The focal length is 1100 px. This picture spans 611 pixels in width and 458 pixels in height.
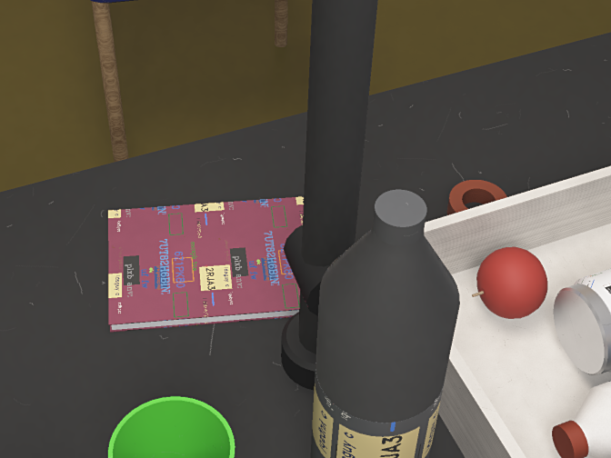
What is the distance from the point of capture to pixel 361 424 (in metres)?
0.721

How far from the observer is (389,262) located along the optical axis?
64.0cm

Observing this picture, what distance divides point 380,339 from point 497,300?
0.997ft

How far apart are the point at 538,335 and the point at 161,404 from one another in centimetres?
35.8

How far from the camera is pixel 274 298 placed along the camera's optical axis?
0.969 meters

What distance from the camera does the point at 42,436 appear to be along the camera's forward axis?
2.887 feet

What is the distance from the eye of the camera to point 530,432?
89.1 cm

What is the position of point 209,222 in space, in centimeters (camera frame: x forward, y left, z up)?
(103.0, 9.0, 0.6)

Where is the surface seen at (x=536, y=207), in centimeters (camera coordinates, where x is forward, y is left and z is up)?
(98.4, -20.7, 1.9)

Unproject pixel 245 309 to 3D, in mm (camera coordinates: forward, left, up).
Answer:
(960, 53, -70)

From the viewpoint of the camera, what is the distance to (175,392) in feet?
2.994

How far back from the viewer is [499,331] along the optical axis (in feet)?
3.153

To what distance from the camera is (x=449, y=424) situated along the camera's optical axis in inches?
35.00

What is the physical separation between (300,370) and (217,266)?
0.476ft

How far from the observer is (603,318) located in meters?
0.877

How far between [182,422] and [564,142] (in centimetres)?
54.7

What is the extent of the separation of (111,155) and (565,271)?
132.0 centimetres
